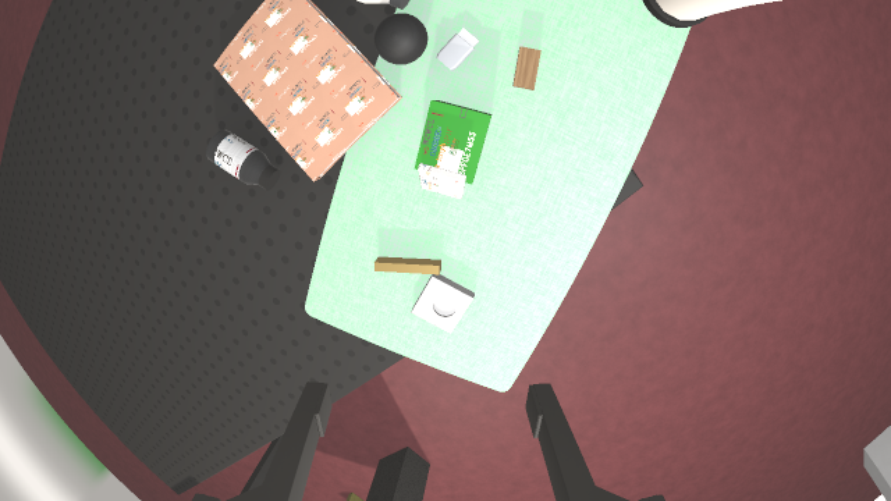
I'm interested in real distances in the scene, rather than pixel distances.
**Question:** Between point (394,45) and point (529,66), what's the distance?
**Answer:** 14 cm

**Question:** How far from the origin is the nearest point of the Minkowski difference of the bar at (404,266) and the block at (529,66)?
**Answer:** 22 cm

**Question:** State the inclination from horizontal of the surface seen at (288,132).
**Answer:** 0 degrees

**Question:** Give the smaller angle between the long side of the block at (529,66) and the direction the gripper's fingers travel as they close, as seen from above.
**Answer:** 82 degrees

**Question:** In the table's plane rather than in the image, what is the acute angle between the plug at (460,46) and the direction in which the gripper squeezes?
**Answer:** 50 degrees

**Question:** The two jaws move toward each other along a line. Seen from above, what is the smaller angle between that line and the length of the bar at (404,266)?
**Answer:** 1 degree

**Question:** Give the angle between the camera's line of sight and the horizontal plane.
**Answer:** 68 degrees

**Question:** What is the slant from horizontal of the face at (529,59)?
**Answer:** 0 degrees

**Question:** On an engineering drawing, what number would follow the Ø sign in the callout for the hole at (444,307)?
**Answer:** 3 cm

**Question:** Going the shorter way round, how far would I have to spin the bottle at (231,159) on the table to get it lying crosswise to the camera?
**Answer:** 31 degrees

